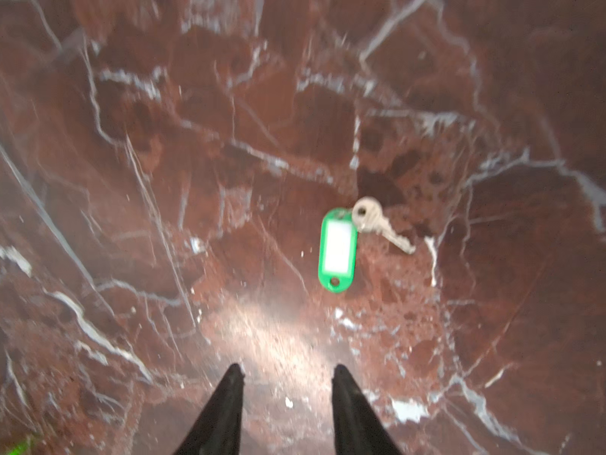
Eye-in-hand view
For the keys at (x=376, y=225) versus the point at (x=229, y=343), the deeper object is the point at (x=229, y=343).
The depth at the point at (x=479, y=243) is 151 millimetres.
The keys at (x=376, y=225) and the green plastic tag at (x=338, y=250) are 27 millimetres apart.
The 3D distance between the point at (x=229, y=343) and the point at (x=473, y=275) comes to 163 millimetres.
The camera is separated from the green plastic tag at (x=338, y=250) by 157 millimetres.
The point at (x=473, y=275) has a depth from the camera of 153 millimetres.
The vector from the point at (x=248, y=173) to the point at (x=294, y=245) has a length of 54 millimetres.
